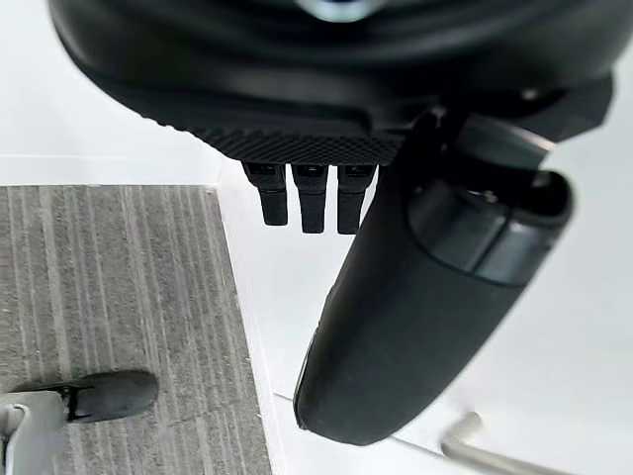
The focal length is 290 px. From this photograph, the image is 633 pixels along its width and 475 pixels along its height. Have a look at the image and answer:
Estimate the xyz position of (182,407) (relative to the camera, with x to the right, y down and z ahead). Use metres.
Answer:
(-0.259, 0.272, 0.514)

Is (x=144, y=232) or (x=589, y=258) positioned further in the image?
(x=144, y=232)

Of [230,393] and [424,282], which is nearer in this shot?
[424,282]

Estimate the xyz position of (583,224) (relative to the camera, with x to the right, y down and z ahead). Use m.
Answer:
(0.099, -0.010, 0.118)

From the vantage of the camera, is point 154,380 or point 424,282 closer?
point 424,282

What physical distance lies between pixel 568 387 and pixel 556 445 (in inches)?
1.20

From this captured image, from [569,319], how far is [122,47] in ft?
0.54

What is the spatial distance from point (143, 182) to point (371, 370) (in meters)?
0.64

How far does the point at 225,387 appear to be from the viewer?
0.55 m

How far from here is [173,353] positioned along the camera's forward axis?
20.72 inches

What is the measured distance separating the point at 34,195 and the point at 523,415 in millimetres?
697

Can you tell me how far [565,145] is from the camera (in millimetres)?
118

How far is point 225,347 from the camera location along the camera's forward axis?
0.57 m

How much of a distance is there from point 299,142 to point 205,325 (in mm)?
566

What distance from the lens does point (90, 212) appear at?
20.34 inches

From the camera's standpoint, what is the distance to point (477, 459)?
14.8cm

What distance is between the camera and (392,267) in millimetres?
51

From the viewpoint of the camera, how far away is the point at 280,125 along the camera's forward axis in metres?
0.06

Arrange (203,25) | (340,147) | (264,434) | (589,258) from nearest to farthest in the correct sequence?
(203,25) → (340,147) → (589,258) → (264,434)

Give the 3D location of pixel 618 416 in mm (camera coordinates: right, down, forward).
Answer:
(113, 65, 115)

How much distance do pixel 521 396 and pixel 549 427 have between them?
0.62 inches

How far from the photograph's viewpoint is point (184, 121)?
5.7 centimetres

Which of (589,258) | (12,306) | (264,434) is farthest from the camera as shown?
(264,434)
